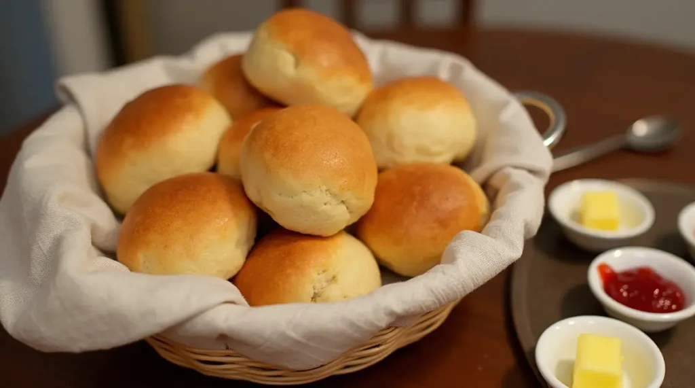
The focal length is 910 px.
Question: What's your best estimate of how long the small white bowl seen at (600, 238) is? (Unit: cm) Answer in JSON.
Answer: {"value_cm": 7.0}

Question: In the real world, how wide is the yellow butter cube seen at (600, 210)? (Unit: cm) Answer in JSON.
Answer: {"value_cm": 2.6}

Question: What's the real length of the red jam seen at (642, 289), longest dimension? (Unit: cm) Answer in JSON.
Answer: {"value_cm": 5.3}

Question: What's the camera depth reading for the golden brown bread roll seen at (307, 269)? (Unit: cm) Answer in JSON.
Answer: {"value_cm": 47.8}

